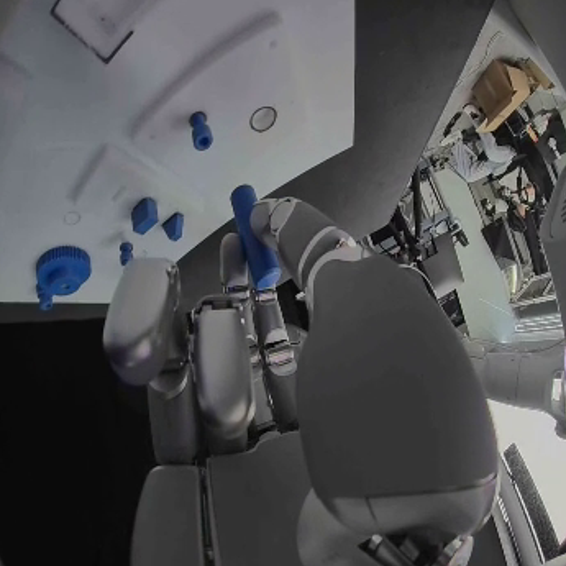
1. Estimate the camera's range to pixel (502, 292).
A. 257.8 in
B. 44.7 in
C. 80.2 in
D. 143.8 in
C.
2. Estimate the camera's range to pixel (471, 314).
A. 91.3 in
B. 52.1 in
A.
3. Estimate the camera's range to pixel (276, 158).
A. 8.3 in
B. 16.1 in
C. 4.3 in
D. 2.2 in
A.
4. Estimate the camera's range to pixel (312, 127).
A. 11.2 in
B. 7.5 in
B.
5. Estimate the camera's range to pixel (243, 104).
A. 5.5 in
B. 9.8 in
A.
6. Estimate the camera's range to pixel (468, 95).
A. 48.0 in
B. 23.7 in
A.
